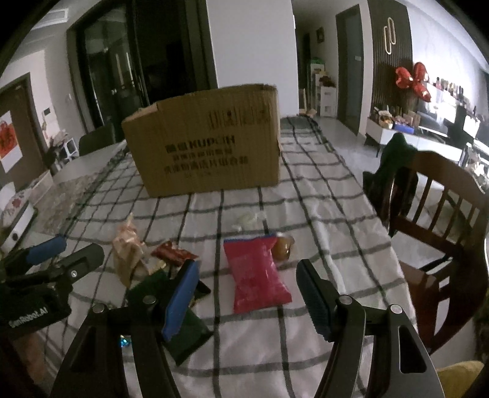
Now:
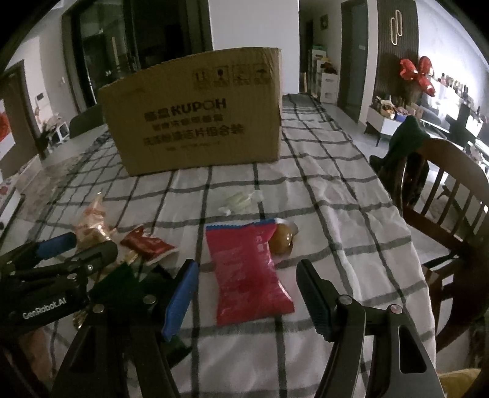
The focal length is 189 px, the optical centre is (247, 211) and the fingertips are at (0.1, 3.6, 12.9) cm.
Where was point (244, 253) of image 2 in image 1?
[253, 259]
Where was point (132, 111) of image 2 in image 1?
[154, 143]
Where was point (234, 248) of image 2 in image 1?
[246, 255]
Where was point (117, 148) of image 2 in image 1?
[137, 172]
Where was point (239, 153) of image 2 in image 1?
[245, 179]
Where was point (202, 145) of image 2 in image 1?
[215, 173]
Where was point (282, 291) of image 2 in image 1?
[282, 286]
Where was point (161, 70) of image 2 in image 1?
[178, 110]
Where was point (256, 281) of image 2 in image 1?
[262, 279]
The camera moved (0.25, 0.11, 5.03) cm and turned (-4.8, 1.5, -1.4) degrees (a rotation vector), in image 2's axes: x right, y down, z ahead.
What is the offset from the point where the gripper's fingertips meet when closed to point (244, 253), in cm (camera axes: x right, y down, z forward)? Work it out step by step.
Same point in image 1: (253, 259)
Lens distortion: small
With the camera's turn undone = (253, 259) rotated by (4.8, -1.5, 1.4) degrees = (247, 243)
Shift in y = 243 - 253 = -10 px
Pixels from centre = 243 - 211 = 32 px
Depth = (focal length × move down - pixels from centre × move ahead) / shift = (189 × 0.11 - 32 × 5.03) / (-10) = (20.79 - 160.96) / (-10) = -140.17 / (-10) = 14.0 cm
Right of the camera = (x - centre x) × depth / focal length = (244 - 247) × 14.0 / 189 = -0.2 cm
Down from the camera = (y - centre y) × depth / focal length = (253 - 211) × 14.0 / 189 = 3.1 cm
Offset = (right, down, depth) - fingertips = (-0.2, 3.1, 14.0) - (0.1, 3.6, 12.9) = (-0.3, -0.5, 1.1) cm
Between the fingers? maybe
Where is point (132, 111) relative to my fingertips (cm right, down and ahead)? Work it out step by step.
Same point in image 1: (154, 143)
Lens distortion: too large to triangulate
Depth ≈ 17.5 cm
Right of the camera ≈ -14.1 cm
Down from the camera ≈ -12.2 cm
Offset = (right, down, depth) - fingertips = (-14.1, -12.2, 17.5) - (0.1, 3.6, 12.9) = (-14.2, -15.8, 4.6) cm
Between the fingers? no
